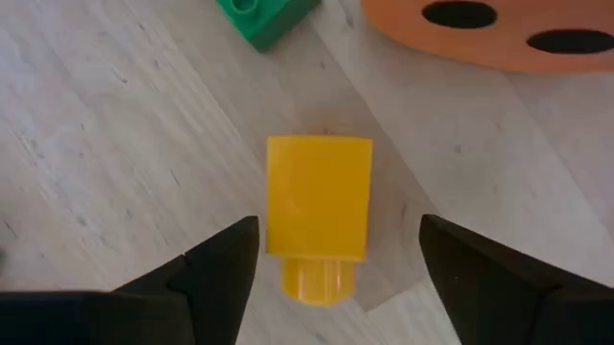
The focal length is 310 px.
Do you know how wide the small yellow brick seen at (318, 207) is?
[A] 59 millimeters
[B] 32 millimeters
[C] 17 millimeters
[B] 32 millimeters
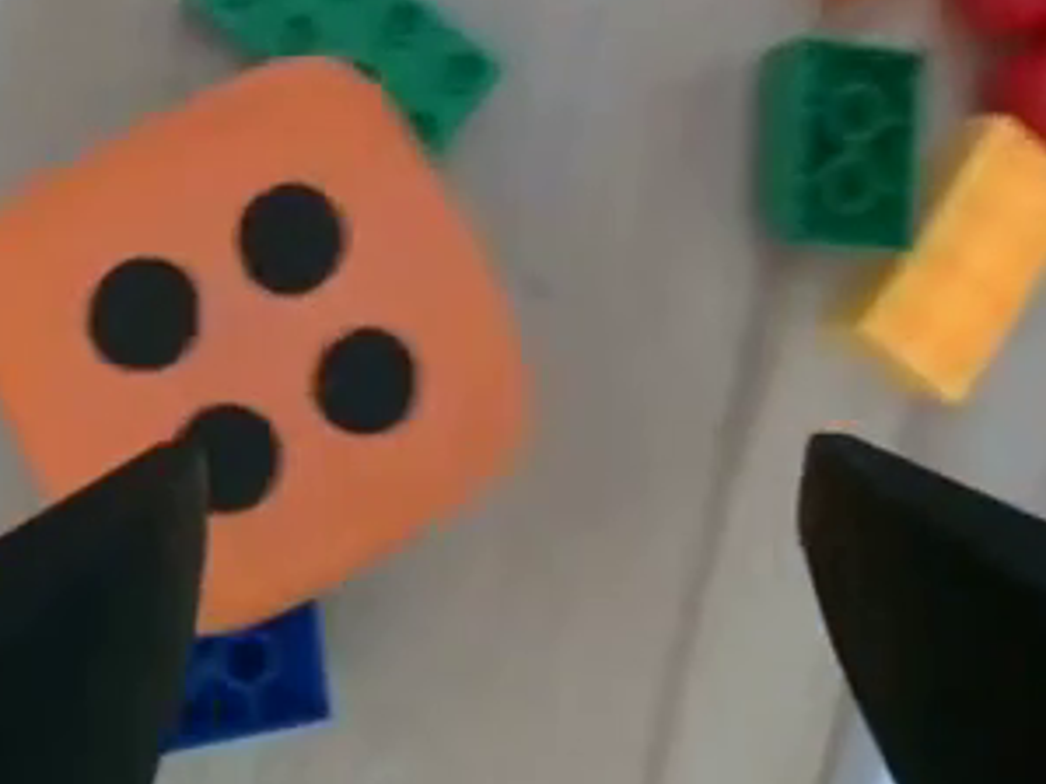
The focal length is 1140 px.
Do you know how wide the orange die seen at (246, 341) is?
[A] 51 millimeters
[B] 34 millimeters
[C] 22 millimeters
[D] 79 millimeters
[D] 79 millimeters
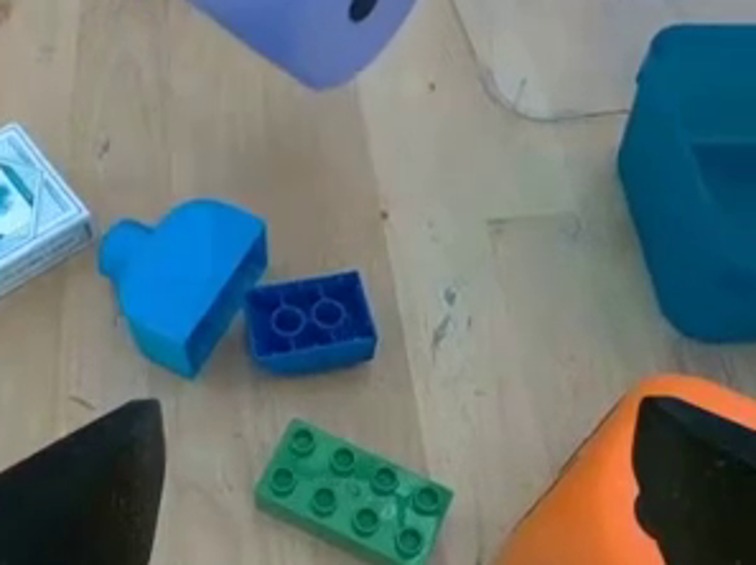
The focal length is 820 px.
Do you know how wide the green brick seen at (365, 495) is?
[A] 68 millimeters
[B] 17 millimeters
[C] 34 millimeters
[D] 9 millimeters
[C] 34 millimeters
